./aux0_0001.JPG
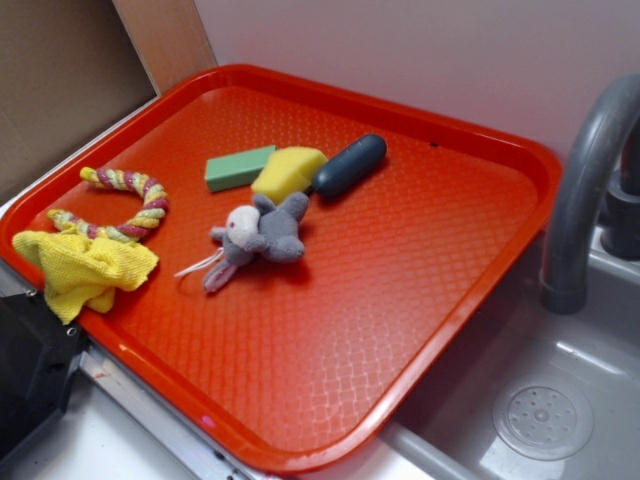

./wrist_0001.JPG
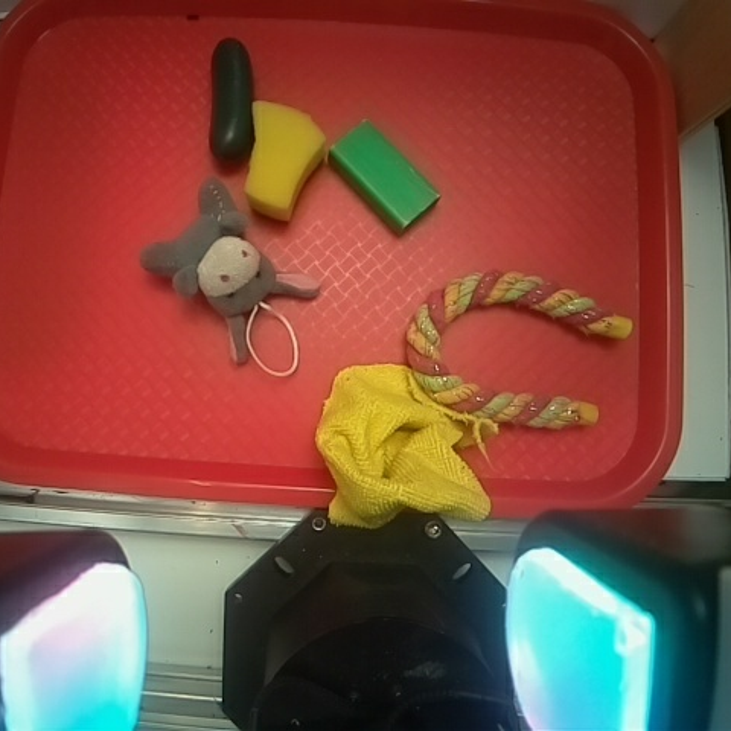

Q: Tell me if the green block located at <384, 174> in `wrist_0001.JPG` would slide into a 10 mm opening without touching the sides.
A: nope
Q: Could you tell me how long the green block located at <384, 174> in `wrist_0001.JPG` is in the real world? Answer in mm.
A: 62 mm
